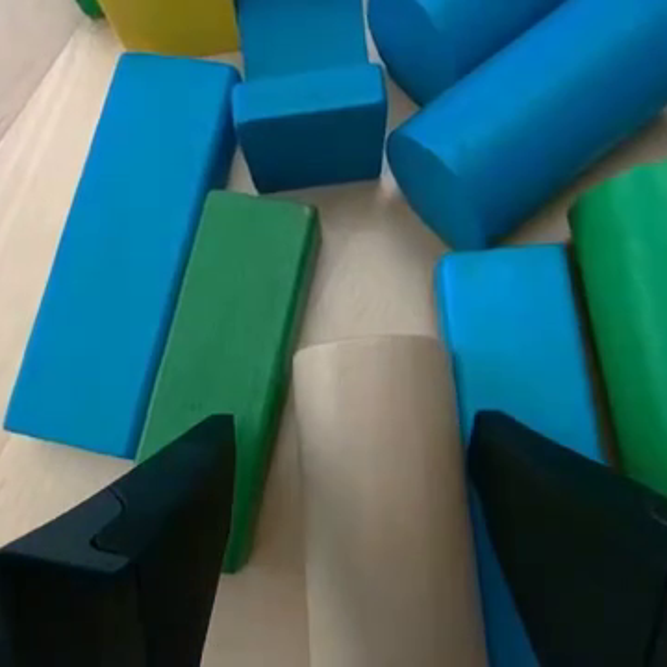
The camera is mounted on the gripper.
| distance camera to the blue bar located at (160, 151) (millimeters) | 118 |
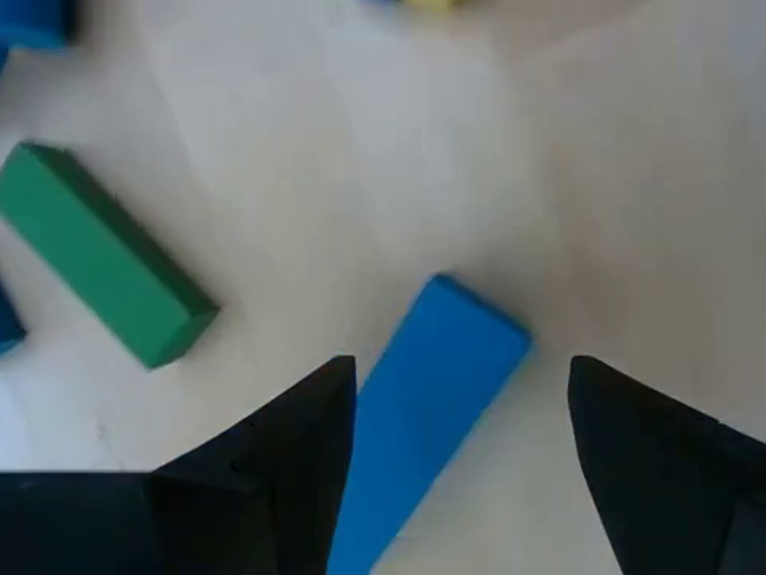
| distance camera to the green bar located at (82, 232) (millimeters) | 149 |
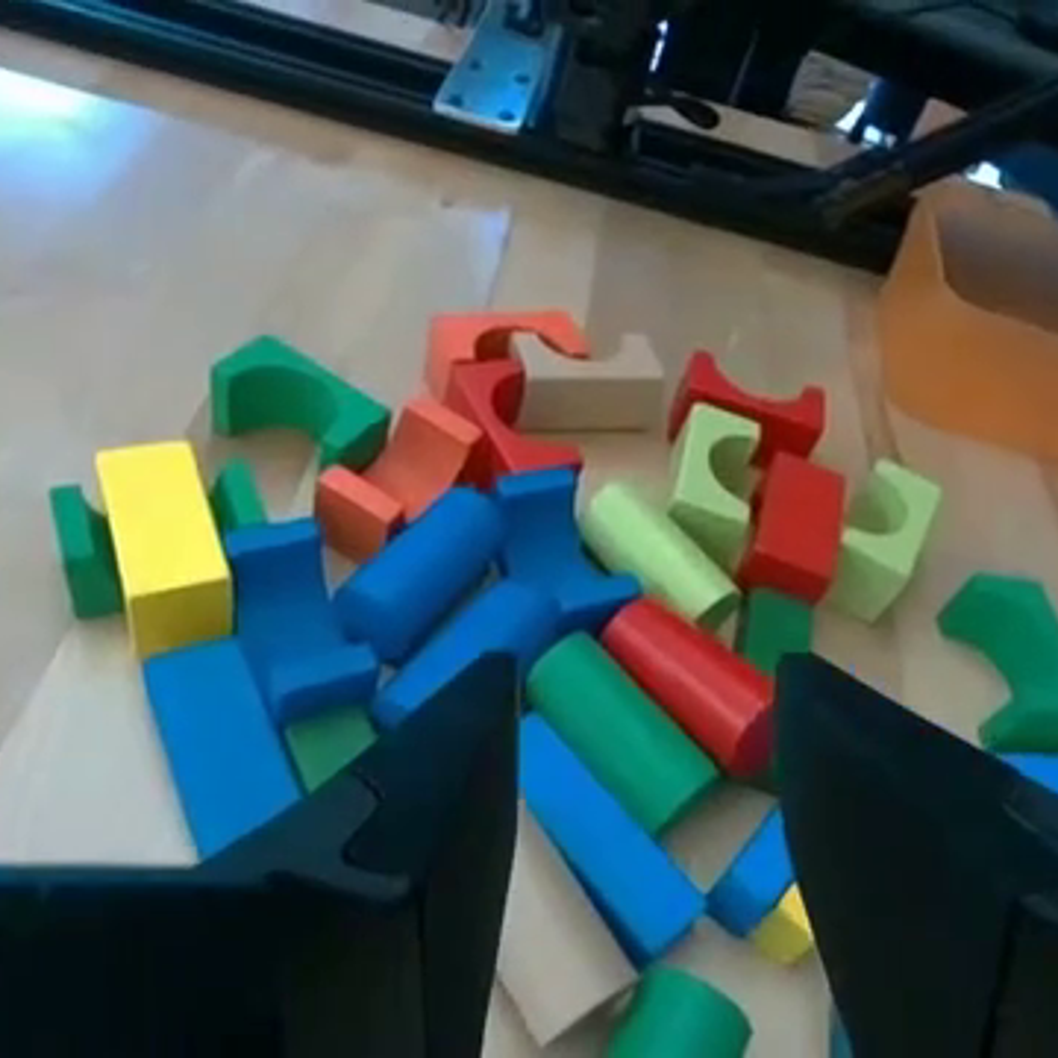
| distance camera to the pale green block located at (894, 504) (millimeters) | 382 |
